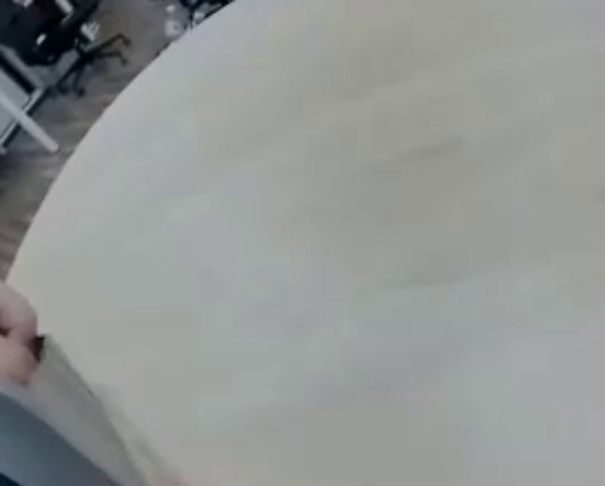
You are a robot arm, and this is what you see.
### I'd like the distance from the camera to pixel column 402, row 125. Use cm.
About 17.6 cm.

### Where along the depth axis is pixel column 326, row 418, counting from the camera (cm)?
Estimated at 10.3 cm.

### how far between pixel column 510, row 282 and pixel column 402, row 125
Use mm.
Approximately 93 mm.

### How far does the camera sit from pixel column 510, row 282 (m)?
Roughly 0.120 m from the viewpoint.

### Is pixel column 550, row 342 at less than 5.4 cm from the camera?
no

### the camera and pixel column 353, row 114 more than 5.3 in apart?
yes

